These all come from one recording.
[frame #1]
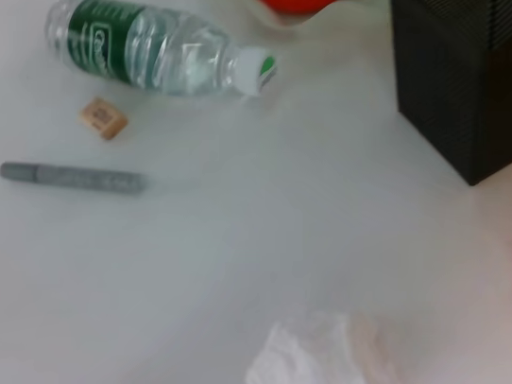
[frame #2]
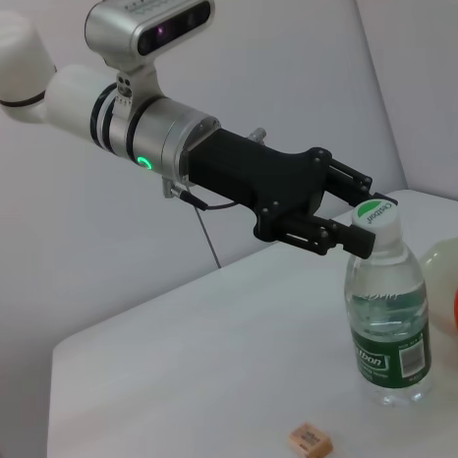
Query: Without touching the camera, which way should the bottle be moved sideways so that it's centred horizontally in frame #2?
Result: left
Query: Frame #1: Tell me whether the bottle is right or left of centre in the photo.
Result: left
